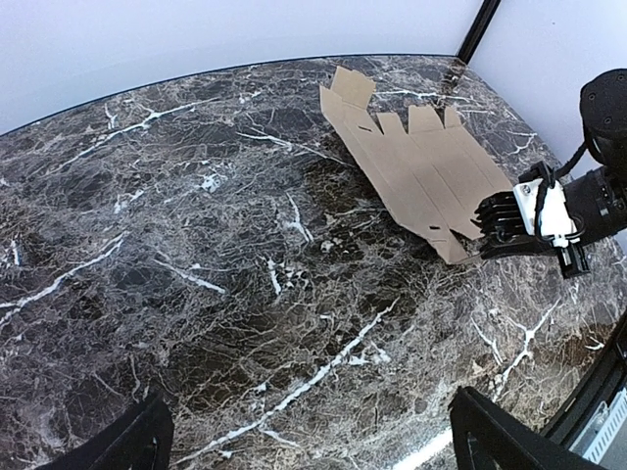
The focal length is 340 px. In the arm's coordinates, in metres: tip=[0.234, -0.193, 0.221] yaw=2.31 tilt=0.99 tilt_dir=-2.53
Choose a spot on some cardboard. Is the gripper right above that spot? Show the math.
Cardboard: pixel (429, 171)
Going straight down, the gripper lands at: (266, 419)
Error right in the picture: about 0.222 m
Error up in the picture: about 0.324 m
Picture right, in the arm's axes = (cos(yaw), sin(yaw)) = (cos(2.31), sin(2.31)) = (-0.674, 0.739)
Picture up, in the arm's axes = (-sin(yaw), cos(yaw)) = (-0.739, -0.674)
Move = error right * picture right + error up * picture up = 0.222 * (-0.674, 0.739) + 0.324 * (-0.739, -0.674) = (-0.389, -0.054) m
New position = tip + move = (0.234, -0.193) + (-0.389, -0.054) = (-0.155, -0.247) m
Distance to move = sqrt((-0.389)^2 + (-0.054)^2) = 0.393 m
Lined up (within 0.02 m)? 0.393 >= 0.02, so no
